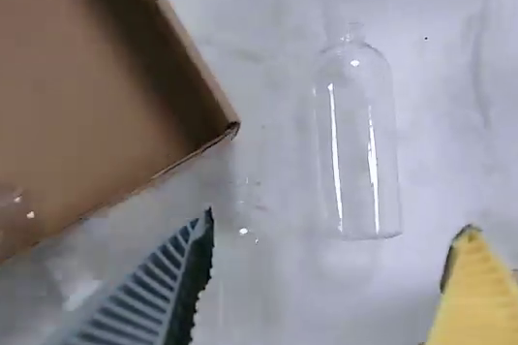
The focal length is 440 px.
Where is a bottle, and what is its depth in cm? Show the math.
Position in the image: (351, 97)
Edges: (347, 22), (360, 238)
Apparent size = √((360 − 347)² + (238 − 22)²) = 216 px
Actual size ≈ 12.7 cm
Distance = focal length × actual size ÷ apparent size = 440 × 12.7 ÷ 216 = 25.9 cm
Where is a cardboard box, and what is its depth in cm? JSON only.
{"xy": [94, 93], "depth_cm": 24.5}
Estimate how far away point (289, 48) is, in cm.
25.8
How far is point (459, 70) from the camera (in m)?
0.263
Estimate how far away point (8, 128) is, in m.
0.239
